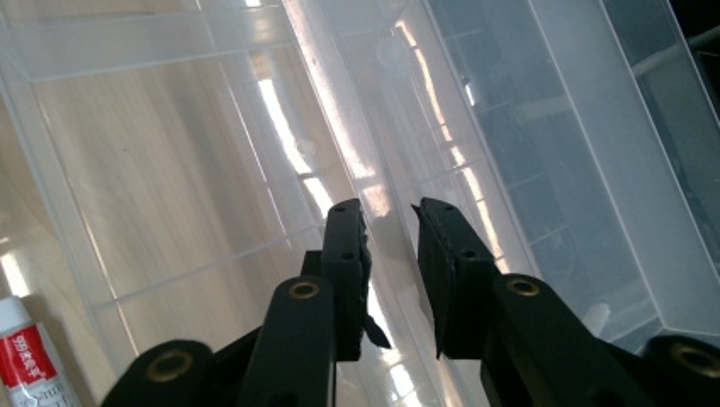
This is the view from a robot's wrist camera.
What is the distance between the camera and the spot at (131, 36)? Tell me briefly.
25.3 centimeters.
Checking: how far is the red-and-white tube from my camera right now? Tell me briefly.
18.6 centimeters from the camera.
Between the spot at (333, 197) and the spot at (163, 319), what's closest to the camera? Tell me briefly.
Should be the spot at (163, 319).
